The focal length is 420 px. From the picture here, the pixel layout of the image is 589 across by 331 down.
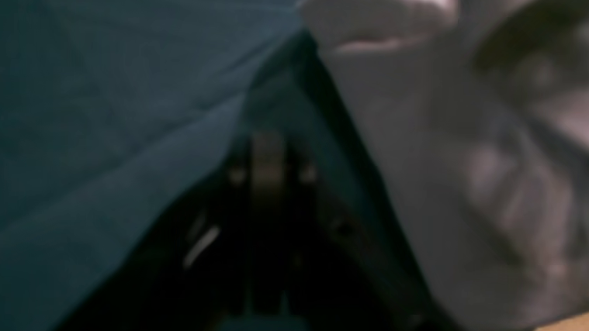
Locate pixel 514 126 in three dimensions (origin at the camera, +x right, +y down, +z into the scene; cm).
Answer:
(8.7, -1.5, 17.5)

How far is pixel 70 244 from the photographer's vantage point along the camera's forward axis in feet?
0.608

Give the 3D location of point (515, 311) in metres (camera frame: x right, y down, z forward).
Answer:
(0.090, 0.060, 0.173)

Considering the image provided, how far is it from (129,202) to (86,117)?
0.154 ft

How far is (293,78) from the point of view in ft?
0.737

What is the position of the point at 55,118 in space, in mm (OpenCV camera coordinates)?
(-115, -23, 197)

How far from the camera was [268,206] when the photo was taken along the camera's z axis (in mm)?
98

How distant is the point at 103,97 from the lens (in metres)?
0.204

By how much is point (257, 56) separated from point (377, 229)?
10.8cm

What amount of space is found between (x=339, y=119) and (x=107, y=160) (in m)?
0.117

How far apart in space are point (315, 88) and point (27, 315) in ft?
0.575

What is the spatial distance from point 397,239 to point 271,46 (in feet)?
0.389

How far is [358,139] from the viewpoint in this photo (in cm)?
22.3

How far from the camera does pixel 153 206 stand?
196 millimetres

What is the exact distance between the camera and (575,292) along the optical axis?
170 mm

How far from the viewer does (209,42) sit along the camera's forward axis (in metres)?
0.221

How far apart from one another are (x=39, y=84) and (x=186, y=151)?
7.8 cm

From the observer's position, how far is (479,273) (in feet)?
0.580
